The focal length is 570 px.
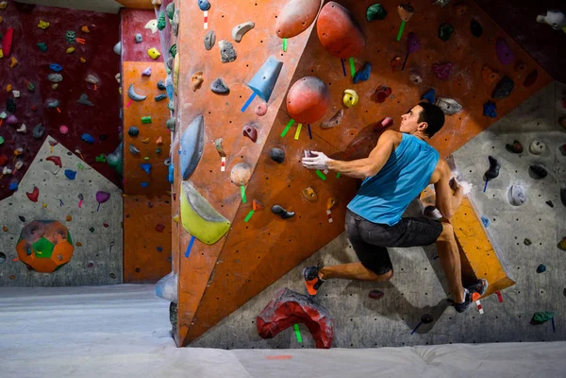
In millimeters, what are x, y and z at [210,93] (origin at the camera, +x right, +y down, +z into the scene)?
(-374, -496, 2971)

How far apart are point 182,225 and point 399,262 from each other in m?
1.19

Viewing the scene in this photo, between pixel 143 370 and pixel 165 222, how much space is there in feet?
12.9

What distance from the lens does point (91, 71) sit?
5.98 meters

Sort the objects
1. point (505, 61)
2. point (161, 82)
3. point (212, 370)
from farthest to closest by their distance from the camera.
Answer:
point (161, 82) > point (505, 61) > point (212, 370)

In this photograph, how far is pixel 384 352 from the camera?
3.02 m

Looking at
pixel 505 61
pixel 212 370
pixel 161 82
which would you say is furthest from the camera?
pixel 161 82

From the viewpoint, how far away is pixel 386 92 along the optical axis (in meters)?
2.96

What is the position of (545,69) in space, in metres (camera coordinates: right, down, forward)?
(1.45, -0.66, 3.16)

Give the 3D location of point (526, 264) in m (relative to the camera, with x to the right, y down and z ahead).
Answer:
(1.38, 0.42, 3.25)

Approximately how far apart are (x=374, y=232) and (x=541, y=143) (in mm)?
1163

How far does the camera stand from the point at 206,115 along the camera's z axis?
2.98 meters

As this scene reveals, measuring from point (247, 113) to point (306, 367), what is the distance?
4.21ft

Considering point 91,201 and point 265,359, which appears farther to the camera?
point 91,201

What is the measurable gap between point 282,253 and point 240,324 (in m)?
0.43

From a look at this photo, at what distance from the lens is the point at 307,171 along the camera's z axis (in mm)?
2969

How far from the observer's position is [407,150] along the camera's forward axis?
287 centimetres

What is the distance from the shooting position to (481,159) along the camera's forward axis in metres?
3.18

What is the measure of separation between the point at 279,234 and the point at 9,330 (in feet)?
6.26

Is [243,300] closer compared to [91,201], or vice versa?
[243,300]

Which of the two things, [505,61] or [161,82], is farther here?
[161,82]

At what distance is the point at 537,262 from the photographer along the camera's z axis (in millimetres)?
3262

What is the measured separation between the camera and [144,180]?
6.11 metres
